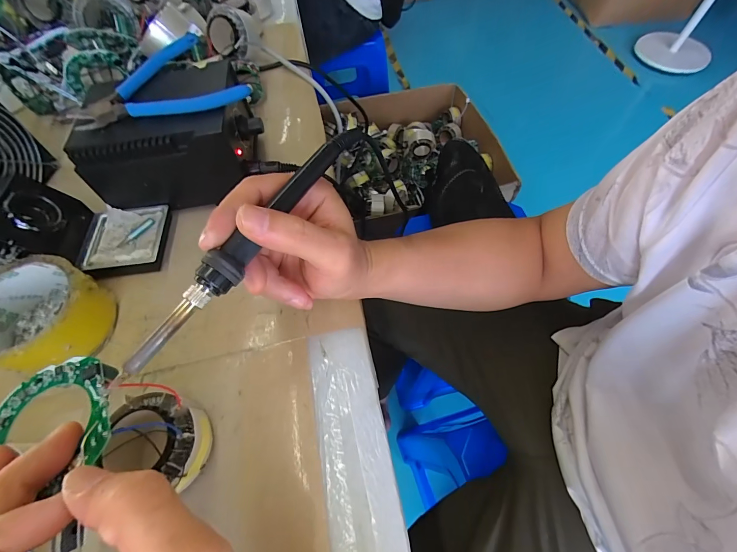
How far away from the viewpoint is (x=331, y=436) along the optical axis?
0.248 metres

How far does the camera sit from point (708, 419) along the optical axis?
9.49 inches

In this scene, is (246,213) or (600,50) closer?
(246,213)

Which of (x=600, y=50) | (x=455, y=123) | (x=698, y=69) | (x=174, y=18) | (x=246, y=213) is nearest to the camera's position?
(x=246, y=213)

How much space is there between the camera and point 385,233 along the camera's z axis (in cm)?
74.1

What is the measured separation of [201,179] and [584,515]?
49.5cm

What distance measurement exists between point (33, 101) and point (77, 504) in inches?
18.87

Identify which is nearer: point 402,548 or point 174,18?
point 402,548

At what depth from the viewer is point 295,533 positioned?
0.716 ft

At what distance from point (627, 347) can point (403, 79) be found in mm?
1860

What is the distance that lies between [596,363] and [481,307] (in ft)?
0.379

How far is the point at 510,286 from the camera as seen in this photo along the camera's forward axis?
1.149 feet

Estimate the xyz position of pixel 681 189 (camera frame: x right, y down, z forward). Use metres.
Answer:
(0.209, -0.058, 0.225)

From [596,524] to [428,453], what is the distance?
38.4 centimetres

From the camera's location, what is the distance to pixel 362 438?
0.247 m

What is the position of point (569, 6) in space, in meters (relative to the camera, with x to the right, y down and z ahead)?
(1.113, -1.490, 1.861)

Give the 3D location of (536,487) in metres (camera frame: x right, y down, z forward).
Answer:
(0.183, 0.231, 0.367)

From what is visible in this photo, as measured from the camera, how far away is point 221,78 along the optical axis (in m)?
0.336

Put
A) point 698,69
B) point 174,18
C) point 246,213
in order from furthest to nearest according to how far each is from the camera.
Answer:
point 698,69 → point 174,18 → point 246,213

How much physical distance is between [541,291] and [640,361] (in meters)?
0.108

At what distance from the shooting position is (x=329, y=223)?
8.77 inches

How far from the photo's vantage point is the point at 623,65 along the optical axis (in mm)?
1734

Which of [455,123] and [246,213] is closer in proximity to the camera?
[246,213]
